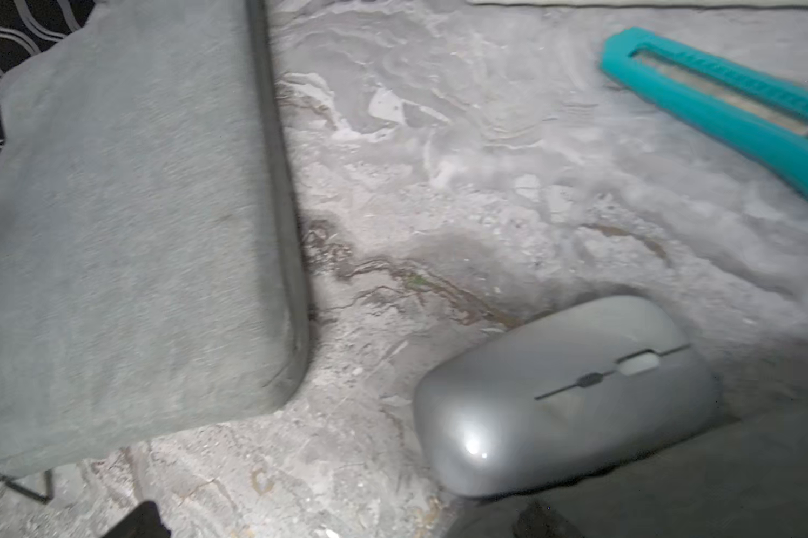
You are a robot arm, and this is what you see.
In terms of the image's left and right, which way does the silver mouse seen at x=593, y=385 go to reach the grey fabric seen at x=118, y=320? left
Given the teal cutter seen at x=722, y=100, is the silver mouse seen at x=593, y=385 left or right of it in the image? left
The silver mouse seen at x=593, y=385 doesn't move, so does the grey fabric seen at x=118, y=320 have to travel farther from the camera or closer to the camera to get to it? closer
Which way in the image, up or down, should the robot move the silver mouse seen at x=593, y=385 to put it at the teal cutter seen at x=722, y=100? up
